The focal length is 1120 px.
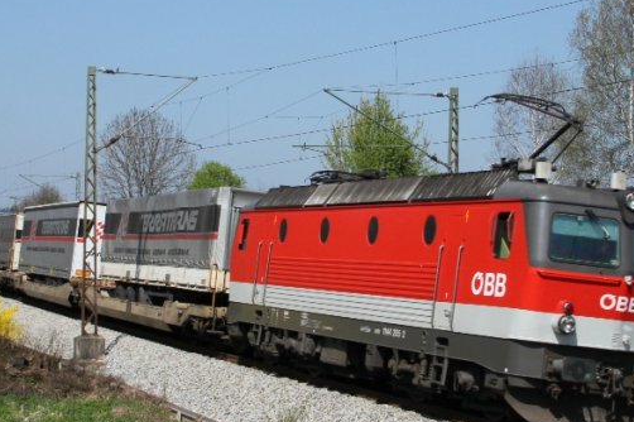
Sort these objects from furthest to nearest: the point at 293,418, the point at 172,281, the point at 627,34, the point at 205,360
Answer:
1. the point at 627,34
2. the point at 172,281
3. the point at 205,360
4. the point at 293,418

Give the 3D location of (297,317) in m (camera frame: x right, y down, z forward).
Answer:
(-0.34, 1.82, 19.18)

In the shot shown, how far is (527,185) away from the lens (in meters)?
14.0

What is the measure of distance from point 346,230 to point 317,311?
1.58 m

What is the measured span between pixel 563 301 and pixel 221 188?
1241cm

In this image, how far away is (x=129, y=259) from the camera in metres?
30.8

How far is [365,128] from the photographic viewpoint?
41.0 metres

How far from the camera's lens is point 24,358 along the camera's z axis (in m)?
18.4

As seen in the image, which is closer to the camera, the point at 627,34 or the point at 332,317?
the point at 332,317

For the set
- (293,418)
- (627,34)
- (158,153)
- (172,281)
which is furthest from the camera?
(158,153)

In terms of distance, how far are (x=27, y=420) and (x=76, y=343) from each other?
320 inches

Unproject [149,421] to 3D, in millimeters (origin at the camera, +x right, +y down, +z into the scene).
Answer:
(-2103, 2638, 14141)

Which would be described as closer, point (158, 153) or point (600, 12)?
point (600, 12)

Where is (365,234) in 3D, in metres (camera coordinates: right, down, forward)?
(0.74, 0.36, 17.24)

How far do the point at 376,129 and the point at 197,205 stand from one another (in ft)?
49.6

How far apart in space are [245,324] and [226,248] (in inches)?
124

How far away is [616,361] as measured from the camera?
13953mm

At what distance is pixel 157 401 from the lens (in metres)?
16.2

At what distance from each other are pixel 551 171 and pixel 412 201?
2.39 m

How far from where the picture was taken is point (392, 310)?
1640 cm

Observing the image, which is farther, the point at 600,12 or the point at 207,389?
the point at 600,12

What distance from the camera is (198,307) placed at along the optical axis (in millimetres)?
24803

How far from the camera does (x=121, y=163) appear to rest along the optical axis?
75.2 metres
